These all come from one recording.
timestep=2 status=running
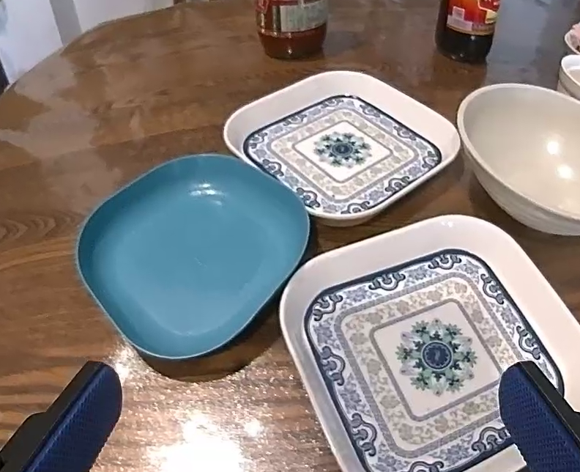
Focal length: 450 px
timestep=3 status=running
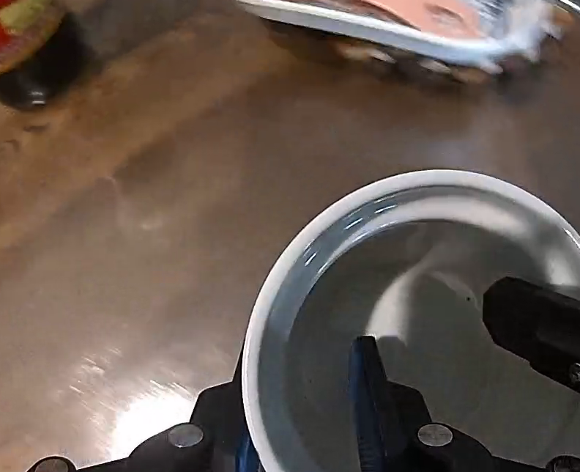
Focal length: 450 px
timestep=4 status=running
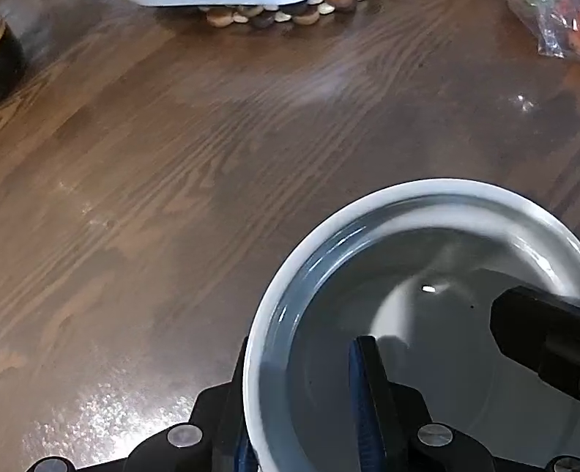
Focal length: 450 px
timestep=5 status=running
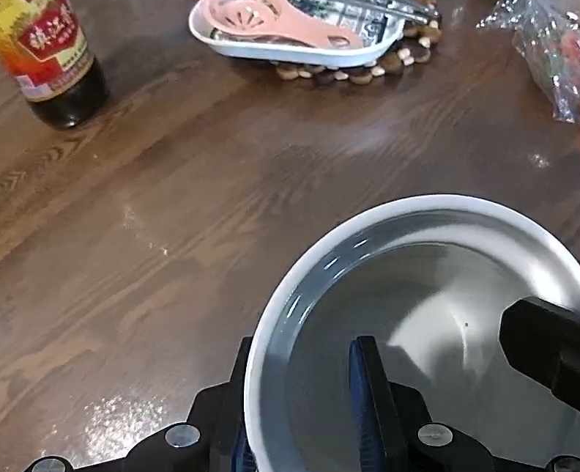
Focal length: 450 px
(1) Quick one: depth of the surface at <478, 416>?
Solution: 117 millimetres
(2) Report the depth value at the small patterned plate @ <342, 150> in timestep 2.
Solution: 333 millimetres
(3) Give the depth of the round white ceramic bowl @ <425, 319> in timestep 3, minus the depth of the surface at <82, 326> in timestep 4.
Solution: -49 millimetres
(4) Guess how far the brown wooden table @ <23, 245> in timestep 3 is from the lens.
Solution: 180 millimetres
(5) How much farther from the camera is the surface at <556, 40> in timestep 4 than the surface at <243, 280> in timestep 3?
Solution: 27 millimetres
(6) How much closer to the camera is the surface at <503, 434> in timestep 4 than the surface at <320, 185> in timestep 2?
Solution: 202 millimetres
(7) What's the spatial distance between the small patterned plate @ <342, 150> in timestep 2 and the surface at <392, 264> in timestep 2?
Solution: 111 millimetres
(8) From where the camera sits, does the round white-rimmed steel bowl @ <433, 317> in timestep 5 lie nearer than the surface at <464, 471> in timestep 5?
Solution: no
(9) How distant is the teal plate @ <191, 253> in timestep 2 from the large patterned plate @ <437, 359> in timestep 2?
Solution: 155 millimetres
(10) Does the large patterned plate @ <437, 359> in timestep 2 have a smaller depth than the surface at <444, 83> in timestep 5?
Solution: yes
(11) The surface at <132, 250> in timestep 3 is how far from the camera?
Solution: 173 millimetres
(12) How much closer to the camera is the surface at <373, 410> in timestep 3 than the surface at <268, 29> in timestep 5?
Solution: 185 millimetres
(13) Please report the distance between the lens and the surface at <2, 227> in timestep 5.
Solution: 272 millimetres
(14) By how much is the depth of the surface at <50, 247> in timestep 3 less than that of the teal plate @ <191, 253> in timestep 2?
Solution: 93 millimetres
